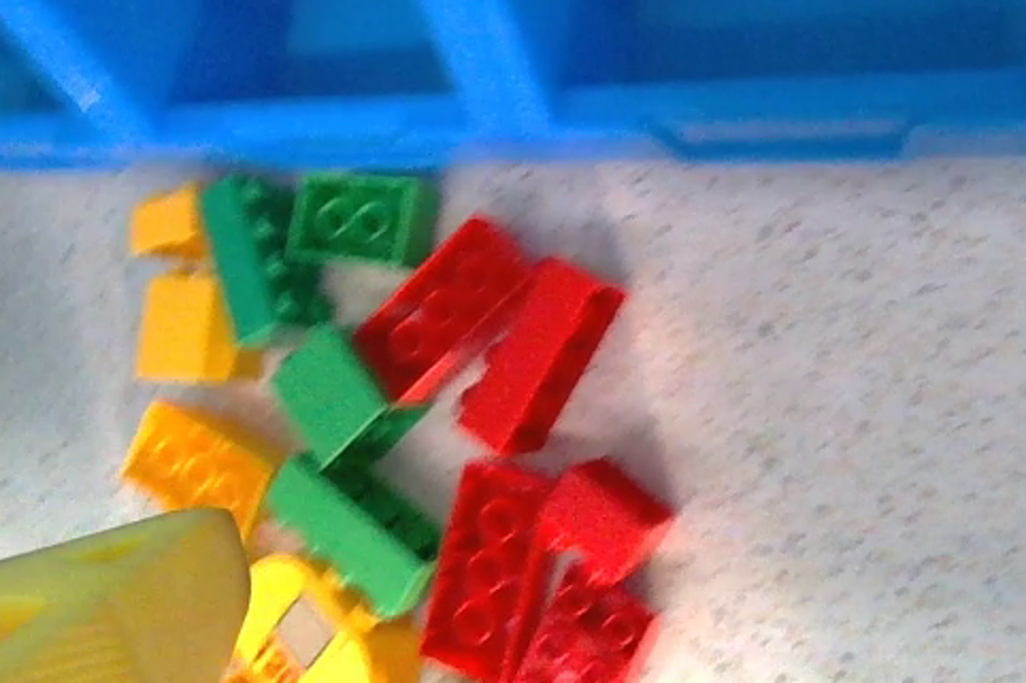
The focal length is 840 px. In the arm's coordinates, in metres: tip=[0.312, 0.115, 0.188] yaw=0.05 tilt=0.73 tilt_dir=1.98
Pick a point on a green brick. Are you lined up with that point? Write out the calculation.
Green brick: pixel (390, 571)
Where the gripper would land, going straight down: (813, 469)
Offset right in the picture: about -0.131 m
Offset up in the picture: about -0.031 m
Picture right, in the arm's axes = (cos(yaw), sin(yaw)) = (cos(0.05), sin(0.05)) = (0.999, 0.050)
Picture up, in the arm's axes = (-sin(yaw), cos(yaw)) = (-0.050, 0.999)
Move = offset right * picture right + offset up * picture up = -0.131 * (0.999, 0.050) + (-0.031) * (-0.050, 0.999) = (-0.129, -0.038) m
Target = tip + move = (0.312, 0.115) + (-0.129, -0.038) = (0.183, 0.077) m
Length of the move = sqrt((-0.129)^2 + (-0.038)^2) = 0.134 m
Lined up (within 0.02 m)? 0.134 >= 0.02, so no
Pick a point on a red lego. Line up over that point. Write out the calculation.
Red lego: pixel (535, 364)
Where the gripper would land, going straight down: (813, 469)
Offset right in the picture: about -0.079 m
Offset up in the picture: about 0.033 m
Picture right, in the arm's axes = (cos(yaw), sin(yaw)) = (cos(0.05), sin(0.05)) = (0.999, 0.050)
Picture up, in the arm's axes = (-sin(yaw), cos(yaw)) = (-0.050, 0.999)
Move = offset right * picture right + offset up * picture up = -0.079 * (0.999, 0.050) + 0.033 * (-0.050, 0.999) = (-0.081, 0.029) m
Target = tip + move = (0.312, 0.115) + (-0.081, 0.029) = (0.231, 0.144) m
Length of the move = sqrt((-0.081)^2 + 0.029^2) = 0.086 m
Lined up already (within 0.02 m)? 0.086 >= 0.02, so no
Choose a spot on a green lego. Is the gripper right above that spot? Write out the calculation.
Green lego: pixel (271, 294)
Where the gripper would land, going straight down: (813, 469)
Offset right in the picture: about -0.184 m
Offset up in the picture: about 0.061 m
Picture right, in the arm's axes = (cos(yaw), sin(yaw)) = (cos(0.05), sin(0.05)) = (0.999, 0.050)
Picture up, in the arm's axes = (-sin(yaw), cos(yaw)) = (-0.050, 0.999)
Move = offset right * picture right + offset up * picture up = -0.184 * (0.999, 0.050) + 0.061 * (-0.050, 0.999) = (-0.187, 0.052) m
Target = tip + move = (0.312, 0.115) + (-0.187, 0.052) = (0.125, 0.167) m
Length of the move = sqrt((-0.187)^2 + 0.052^2) = 0.194 m
Lined up (within 0.02 m)? 0.194 >= 0.02, so no
